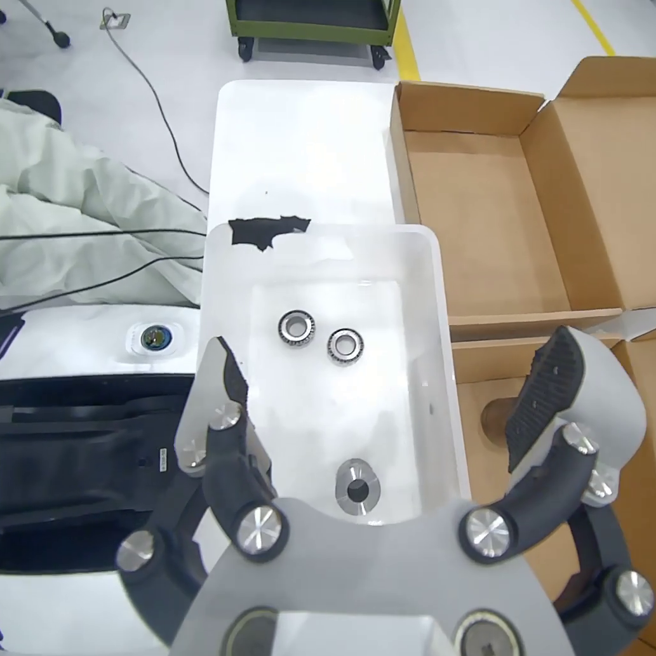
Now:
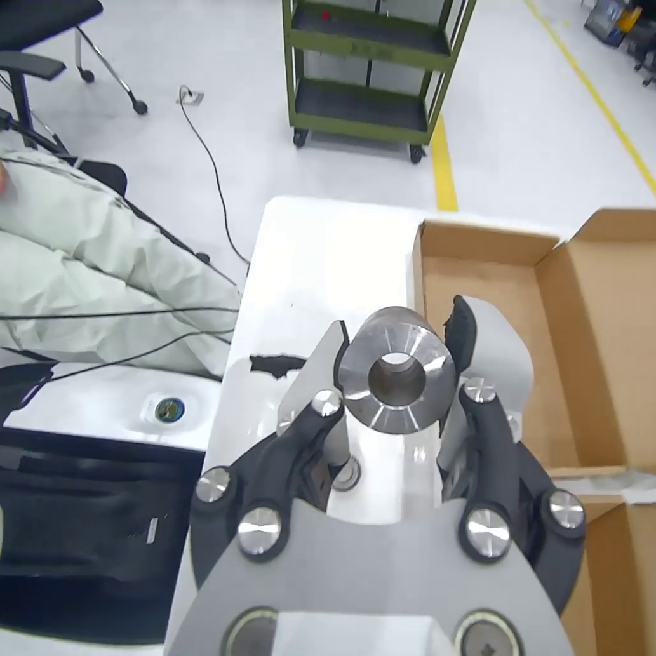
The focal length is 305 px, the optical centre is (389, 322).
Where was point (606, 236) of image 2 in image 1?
[591, 92]
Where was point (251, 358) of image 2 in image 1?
[231, 223]
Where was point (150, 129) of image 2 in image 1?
[76, 63]
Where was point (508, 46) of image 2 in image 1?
out of view
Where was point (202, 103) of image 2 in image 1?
[129, 25]
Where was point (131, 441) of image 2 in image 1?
[122, 373]
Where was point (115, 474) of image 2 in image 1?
[113, 414]
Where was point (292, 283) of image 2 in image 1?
[262, 170]
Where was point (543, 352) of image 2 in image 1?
[534, 221]
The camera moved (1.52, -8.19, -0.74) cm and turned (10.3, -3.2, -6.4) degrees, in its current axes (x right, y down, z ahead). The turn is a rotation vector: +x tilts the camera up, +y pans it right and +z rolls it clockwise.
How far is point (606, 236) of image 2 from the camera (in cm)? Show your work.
Same point in image 1: (591, 92)
Lens distortion: too large to triangulate
Depth ≈ 41.5 cm
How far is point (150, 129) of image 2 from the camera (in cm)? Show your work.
Same point in image 1: (76, 63)
Lens distortion: too large to triangulate
Depth ≈ 131.1 cm
